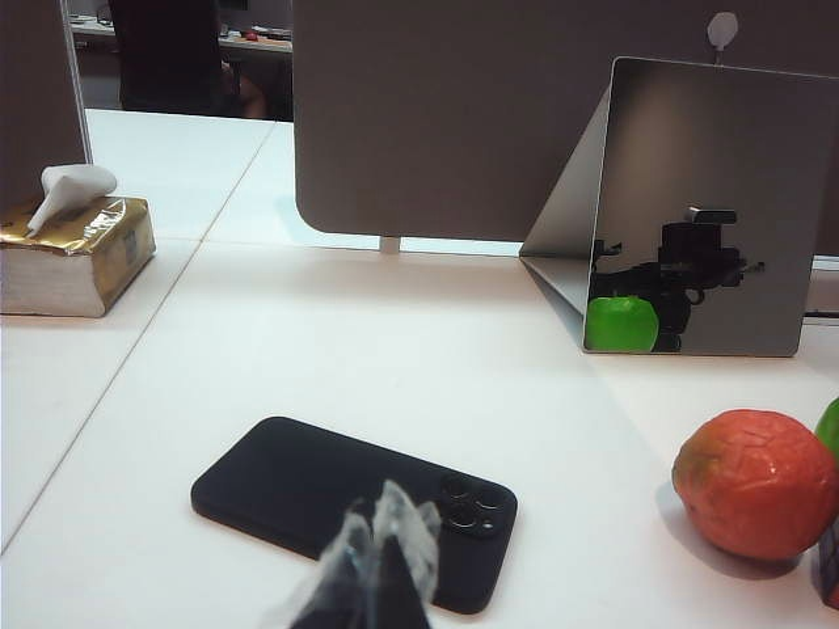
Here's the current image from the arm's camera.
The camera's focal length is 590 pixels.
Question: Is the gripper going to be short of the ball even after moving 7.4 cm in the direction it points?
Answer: yes

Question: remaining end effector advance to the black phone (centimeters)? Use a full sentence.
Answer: Ignoring sideways offset, the black phone is ahead of the fingertips along the approach axis by 16.4 cm.

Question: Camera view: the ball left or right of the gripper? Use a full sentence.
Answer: Relative to the end effector, the ball falls on the right.

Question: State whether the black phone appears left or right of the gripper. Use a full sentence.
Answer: In the photo, the black phone is found to the left of the gripper.

